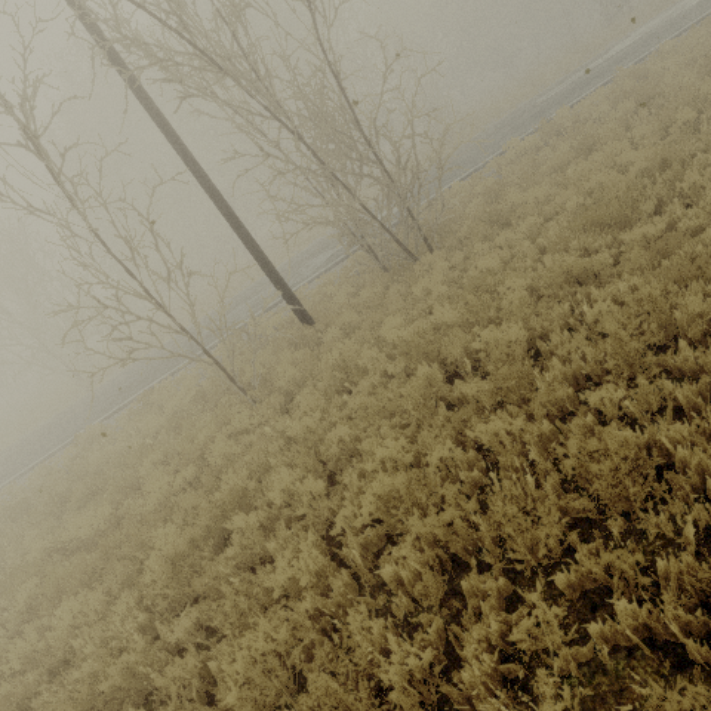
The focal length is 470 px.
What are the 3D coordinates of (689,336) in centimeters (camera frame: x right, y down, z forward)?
(347, -20, 467)

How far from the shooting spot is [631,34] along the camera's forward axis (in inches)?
844

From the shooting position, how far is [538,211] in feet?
31.4

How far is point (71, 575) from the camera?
866cm

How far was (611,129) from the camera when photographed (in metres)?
10.4

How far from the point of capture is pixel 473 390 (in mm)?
5984

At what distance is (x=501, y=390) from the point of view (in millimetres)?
5622

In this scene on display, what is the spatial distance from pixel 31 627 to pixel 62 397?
875 inches

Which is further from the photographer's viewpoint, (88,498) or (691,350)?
(88,498)

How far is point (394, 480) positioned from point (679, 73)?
1384 centimetres

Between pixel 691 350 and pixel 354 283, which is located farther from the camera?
pixel 354 283

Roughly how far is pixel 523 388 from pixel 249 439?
532 centimetres

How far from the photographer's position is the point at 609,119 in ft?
37.2

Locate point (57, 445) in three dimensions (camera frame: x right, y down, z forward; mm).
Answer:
(-10705, 3127, 18304)

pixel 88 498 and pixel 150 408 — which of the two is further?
pixel 150 408

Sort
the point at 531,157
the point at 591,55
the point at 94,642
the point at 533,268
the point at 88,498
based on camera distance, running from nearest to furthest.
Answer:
1. the point at 94,642
2. the point at 533,268
3. the point at 88,498
4. the point at 531,157
5. the point at 591,55

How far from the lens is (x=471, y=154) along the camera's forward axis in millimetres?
18922

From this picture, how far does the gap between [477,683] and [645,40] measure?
2429cm

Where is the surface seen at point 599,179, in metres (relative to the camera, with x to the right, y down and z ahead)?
(4.72, -3.41, 8.59)

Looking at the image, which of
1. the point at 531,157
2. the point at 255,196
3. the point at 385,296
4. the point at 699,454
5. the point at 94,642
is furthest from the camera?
the point at 255,196

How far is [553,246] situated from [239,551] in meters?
6.74
